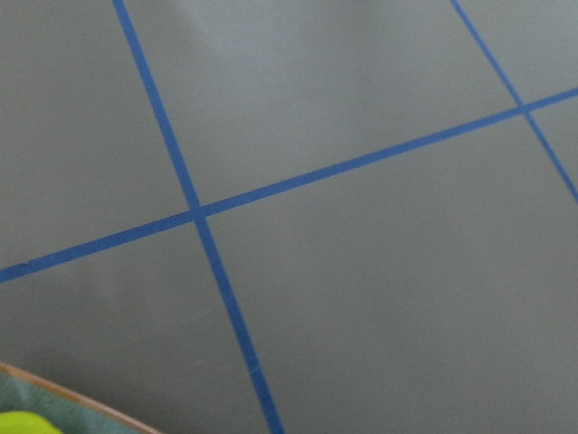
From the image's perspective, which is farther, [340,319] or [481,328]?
[481,328]

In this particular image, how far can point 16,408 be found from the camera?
0.814 feet

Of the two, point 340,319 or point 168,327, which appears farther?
point 340,319

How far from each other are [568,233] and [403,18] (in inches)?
11.70

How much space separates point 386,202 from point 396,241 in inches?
1.56

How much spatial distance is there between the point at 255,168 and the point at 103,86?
157mm

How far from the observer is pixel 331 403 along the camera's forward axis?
0.329 meters

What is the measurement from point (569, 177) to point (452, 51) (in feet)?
0.627

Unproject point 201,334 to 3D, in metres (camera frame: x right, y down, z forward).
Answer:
(-0.068, 0.090, 0.326)

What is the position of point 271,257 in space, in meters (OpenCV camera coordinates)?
(-0.015, 0.033, 0.358)

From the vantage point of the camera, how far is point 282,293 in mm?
350

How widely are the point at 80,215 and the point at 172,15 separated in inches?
8.82

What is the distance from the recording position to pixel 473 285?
389 mm

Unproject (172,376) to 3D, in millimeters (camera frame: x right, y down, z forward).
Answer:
(-87, 117, 312)

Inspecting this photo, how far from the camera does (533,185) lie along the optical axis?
17.39 inches

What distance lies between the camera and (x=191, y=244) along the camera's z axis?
349mm

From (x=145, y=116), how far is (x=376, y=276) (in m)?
0.252

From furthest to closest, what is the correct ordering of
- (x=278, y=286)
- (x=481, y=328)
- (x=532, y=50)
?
1. (x=532, y=50)
2. (x=481, y=328)
3. (x=278, y=286)

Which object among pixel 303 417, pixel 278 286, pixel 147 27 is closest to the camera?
pixel 303 417

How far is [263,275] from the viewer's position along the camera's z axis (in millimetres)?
352

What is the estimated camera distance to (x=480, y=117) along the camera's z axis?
0.458 m

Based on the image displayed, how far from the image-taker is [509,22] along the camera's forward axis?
520 millimetres
